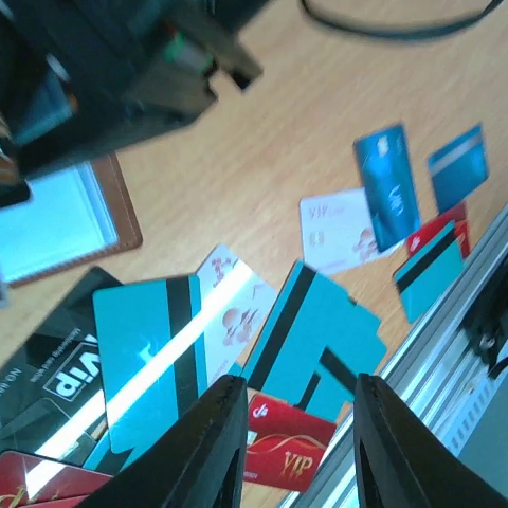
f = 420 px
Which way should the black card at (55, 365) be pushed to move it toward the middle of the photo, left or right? right
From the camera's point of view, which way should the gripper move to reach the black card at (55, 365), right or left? left
